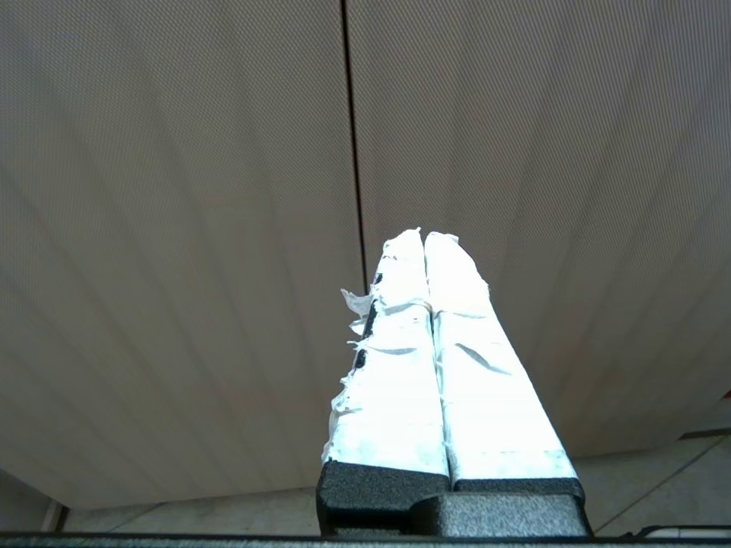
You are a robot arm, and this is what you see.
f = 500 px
How far is the surface at <496, 126> from the surface at <404, 115>?
The distance separating the surface at <496, 126> and the surface at <404, 115> is roughly 8.5 cm.
What's the z-distance of the surface at <404, 115> from the camera?
The estimated depth of the surface at <404, 115> from the camera is 42.3 cm.
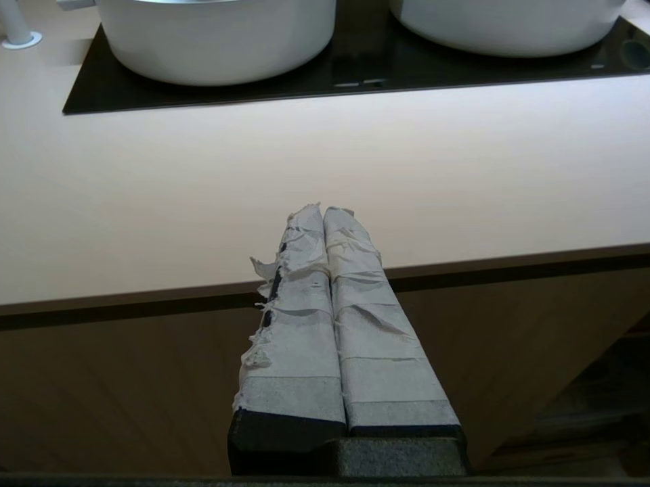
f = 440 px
How far is the counter at <122, 203> from the cabinet at <55, 393>?
The distance separating the counter at <122, 203> and the cabinet at <55, 393> is roughly 21.3 cm.
What's the z-distance of the surface at <172, 306> from the camera?
The estimated depth of the surface at <172, 306> from the camera is 36.3 cm.
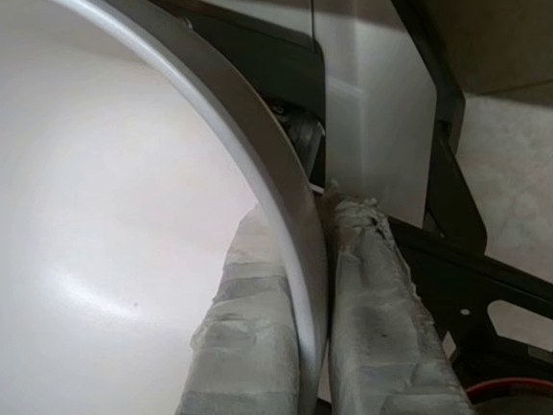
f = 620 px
How far is the surface at <374, 109> from the surface at <448, 114>?
The distance separating the surface at <374, 109> and the surface at <448, 114> is roughly 6.1 cm.
What's the z-distance of the surface at <448, 114> from the camera?
The estimated depth of the surface at <448, 114> from the camera is 50.2 cm.
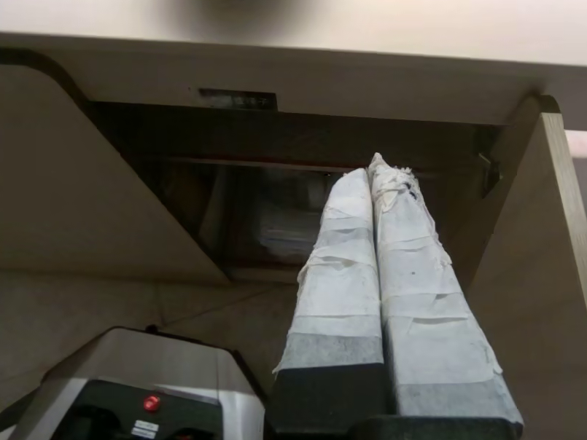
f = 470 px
How far is the open cabinet at <542, 270> from the surface at <159, 314>?
The distance separating the open cabinet at <542, 270> and the surface at <159, 314> is roughly 105.2 cm.
What's the z-distance of the surface at <159, 314> from the camera?
The estimated depth of the surface at <159, 314> from the camera is 124.1 cm.
